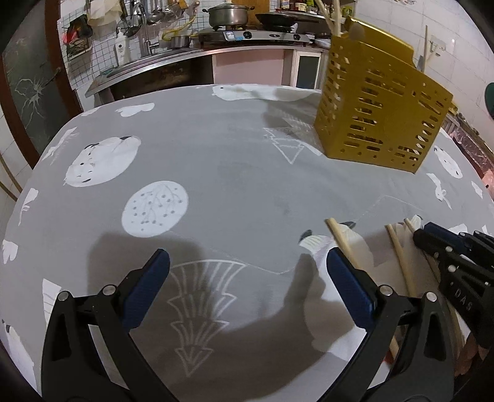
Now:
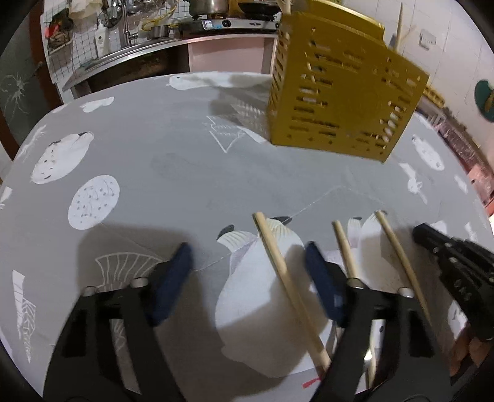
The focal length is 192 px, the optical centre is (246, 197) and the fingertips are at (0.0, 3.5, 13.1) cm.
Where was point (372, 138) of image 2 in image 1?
[408, 152]
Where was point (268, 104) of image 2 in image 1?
[316, 119]
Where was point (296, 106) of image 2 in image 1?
[352, 125]
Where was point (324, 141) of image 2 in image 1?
[370, 155]
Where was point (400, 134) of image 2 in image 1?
[428, 148]
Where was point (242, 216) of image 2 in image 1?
[315, 221]
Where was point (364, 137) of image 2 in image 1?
[401, 151]
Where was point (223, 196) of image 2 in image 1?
[297, 204]
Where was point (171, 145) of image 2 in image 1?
[236, 155]
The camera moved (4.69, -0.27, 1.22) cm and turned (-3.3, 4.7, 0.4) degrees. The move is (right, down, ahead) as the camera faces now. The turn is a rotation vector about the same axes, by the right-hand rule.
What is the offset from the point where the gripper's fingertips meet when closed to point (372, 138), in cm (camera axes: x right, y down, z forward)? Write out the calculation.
Match in image 1: (408, 152)
Lens distortion: too large to triangulate
Estimated depth ≈ 16.7 cm
Right of the camera ≈ 13.6 cm
Down from the camera ≈ -6.4 cm
Offset = (right, down, depth) - fingertips = (13.6, -6.4, 16.7) - (0.0, 3.5, 13.1) = (13.6, -9.9, 3.6) cm
Between the fingers? no
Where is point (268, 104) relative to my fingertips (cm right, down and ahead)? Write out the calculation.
Match in image 1: (316, 119)
Lens distortion: too large to triangulate
Estimated depth ≈ 21.6 cm
Right of the camera ≈ 2.6 cm
Down from the camera ≈ -11.4 cm
Offset = (right, down, depth) - fingertips = (2.6, -11.4, 21.6) - (0.0, 3.5, 13.1) = (2.6, -14.9, 8.5) cm
Between the fingers? no
